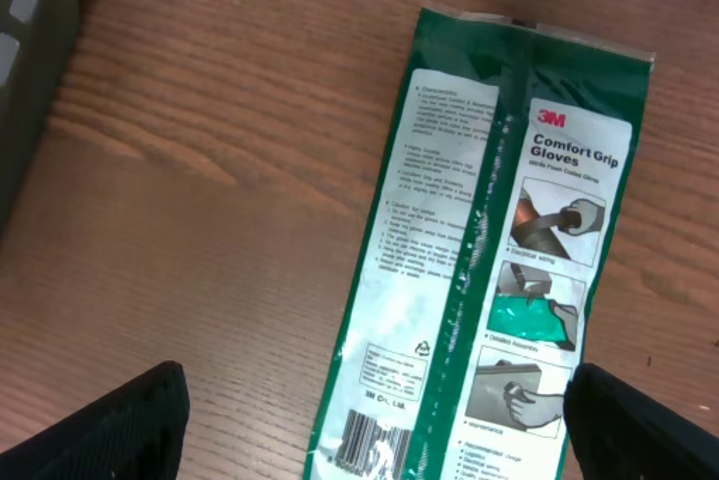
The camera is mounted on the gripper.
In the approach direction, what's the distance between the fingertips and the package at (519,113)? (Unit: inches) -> 7.4 inches.
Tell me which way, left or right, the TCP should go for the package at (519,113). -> Right.
